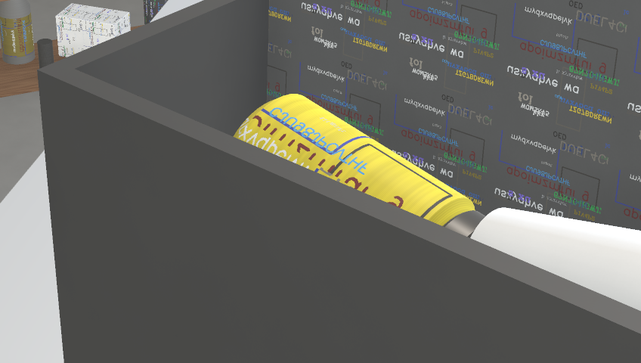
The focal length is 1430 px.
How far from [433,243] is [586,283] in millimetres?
74

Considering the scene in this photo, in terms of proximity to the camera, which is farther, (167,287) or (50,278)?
(50,278)

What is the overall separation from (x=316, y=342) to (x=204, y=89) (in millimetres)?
196

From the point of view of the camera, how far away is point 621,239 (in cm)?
59.9

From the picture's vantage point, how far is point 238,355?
673 millimetres

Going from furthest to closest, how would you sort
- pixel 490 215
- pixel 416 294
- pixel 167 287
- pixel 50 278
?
pixel 50 278
pixel 167 287
pixel 490 215
pixel 416 294

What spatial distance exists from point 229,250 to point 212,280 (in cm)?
2.4

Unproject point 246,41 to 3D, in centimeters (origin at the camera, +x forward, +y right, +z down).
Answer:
(78.8, -4.1, -7.7)

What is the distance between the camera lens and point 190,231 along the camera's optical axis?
66.1 cm

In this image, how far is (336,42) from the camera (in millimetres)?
752

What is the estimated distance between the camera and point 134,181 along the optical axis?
0.675 meters

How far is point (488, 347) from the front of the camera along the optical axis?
0.564 metres

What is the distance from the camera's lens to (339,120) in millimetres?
694

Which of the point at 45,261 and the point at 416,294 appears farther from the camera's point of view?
the point at 45,261

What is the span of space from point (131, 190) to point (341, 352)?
0.437 feet

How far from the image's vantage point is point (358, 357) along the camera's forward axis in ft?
2.025

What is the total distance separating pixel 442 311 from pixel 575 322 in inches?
2.47

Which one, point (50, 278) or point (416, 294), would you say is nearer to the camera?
point (416, 294)

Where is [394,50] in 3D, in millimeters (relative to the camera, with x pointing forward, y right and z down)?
(729, 37, -67)

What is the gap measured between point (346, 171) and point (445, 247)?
0.371 feet

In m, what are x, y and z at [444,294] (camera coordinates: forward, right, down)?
(0.569, 0.049, 0.045)

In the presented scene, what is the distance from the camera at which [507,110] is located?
0.695 meters

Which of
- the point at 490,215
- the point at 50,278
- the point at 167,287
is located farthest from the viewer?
the point at 50,278
